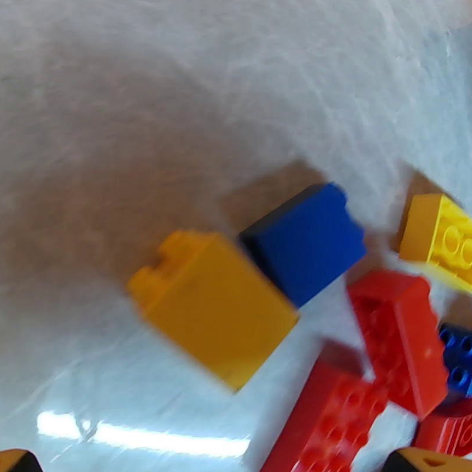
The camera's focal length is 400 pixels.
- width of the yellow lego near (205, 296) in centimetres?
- Approx. 3.1 centimeters
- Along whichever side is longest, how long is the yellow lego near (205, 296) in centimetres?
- Approx. 4.5 centimeters
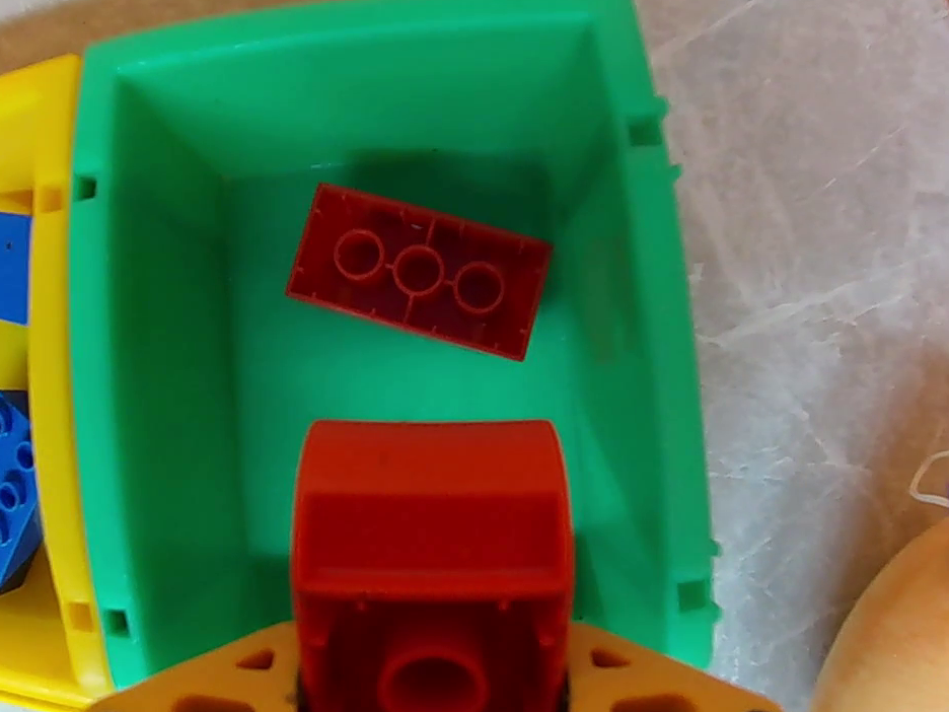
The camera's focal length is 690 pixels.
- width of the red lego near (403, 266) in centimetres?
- Approx. 3.1 centimeters
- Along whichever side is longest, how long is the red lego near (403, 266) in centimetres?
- Approx. 6.3 centimeters
